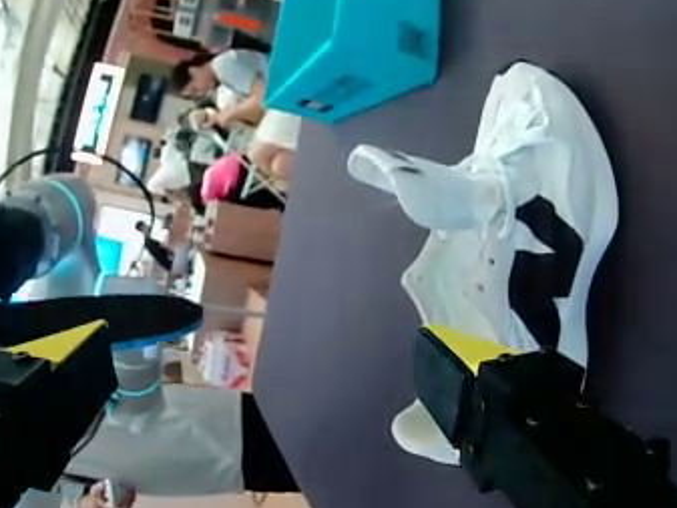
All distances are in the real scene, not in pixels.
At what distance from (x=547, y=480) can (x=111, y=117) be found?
6.634 m

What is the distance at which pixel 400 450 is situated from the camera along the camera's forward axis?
17.19 inches

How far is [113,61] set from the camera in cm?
525.3

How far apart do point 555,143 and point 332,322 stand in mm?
481

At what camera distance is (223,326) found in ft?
8.670

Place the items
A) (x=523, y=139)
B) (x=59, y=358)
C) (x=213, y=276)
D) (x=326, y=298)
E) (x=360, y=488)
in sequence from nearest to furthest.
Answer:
(x=59, y=358) < (x=523, y=139) < (x=360, y=488) < (x=326, y=298) < (x=213, y=276)

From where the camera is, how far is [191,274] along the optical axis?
3.219 meters

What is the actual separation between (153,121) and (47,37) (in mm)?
2101

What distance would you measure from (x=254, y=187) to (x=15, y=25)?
4308 mm

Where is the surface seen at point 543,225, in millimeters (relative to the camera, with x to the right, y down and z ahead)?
(129, -12, 244)

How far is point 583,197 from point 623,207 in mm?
38

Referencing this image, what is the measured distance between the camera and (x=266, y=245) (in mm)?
3202

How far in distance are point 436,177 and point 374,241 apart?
35.5 centimetres

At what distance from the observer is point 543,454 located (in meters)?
0.059

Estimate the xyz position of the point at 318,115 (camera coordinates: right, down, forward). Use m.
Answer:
(-0.033, -0.249, 0.735)

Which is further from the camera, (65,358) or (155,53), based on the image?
(155,53)

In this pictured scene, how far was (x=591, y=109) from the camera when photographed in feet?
0.880

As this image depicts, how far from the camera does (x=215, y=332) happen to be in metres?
2.561

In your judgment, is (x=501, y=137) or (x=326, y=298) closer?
(x=501, y=137)

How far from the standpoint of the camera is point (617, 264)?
244 mm

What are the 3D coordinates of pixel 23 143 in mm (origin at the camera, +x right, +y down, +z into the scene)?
(-4352, -1388, 4540)

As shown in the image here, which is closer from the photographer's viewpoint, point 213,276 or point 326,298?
point 326,298

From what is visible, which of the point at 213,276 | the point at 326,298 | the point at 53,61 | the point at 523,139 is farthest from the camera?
the point at 53,61
